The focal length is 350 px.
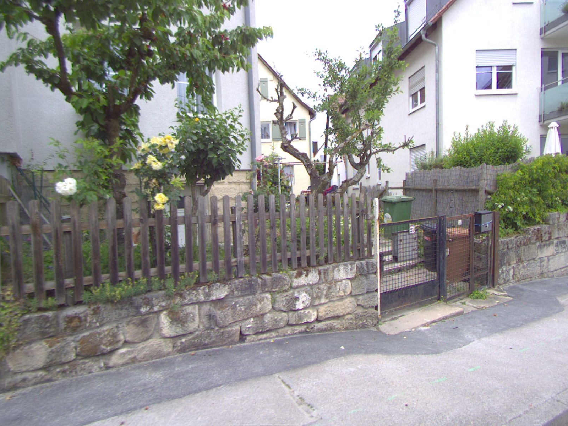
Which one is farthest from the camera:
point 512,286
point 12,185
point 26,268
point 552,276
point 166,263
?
point 552,276

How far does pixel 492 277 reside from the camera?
635cm

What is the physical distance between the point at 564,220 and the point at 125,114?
9.16 m

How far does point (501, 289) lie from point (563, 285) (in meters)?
1.54

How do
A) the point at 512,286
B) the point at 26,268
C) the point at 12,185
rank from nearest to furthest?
1. the point at 26,268
2. the point at 12,185
3. the point at 512,286

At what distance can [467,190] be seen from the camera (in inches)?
289

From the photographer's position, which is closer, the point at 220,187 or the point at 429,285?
the point at 429,285

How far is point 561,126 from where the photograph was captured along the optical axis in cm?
1249

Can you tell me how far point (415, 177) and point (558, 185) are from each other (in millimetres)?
3075

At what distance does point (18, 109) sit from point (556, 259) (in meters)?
10.5

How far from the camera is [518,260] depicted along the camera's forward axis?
7.07m

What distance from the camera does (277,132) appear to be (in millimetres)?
5540

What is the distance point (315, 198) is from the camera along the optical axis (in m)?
4.11

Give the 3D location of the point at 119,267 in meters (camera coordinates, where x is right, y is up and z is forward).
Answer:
(-1.61, -0.50, 3.33)

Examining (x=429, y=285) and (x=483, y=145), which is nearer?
(x=429, y=285)

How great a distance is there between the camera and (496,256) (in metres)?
6.65

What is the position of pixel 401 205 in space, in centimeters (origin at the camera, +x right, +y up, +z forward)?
(289, 18, 876)

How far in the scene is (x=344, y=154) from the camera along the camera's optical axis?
5485mm

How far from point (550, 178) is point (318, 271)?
681cm

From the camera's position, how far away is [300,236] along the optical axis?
402 centimetres

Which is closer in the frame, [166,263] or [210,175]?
[166,263]

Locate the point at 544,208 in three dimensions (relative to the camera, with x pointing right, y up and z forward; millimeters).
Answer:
(5476, 87, 7630)

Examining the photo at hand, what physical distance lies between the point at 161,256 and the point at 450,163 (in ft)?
24.6
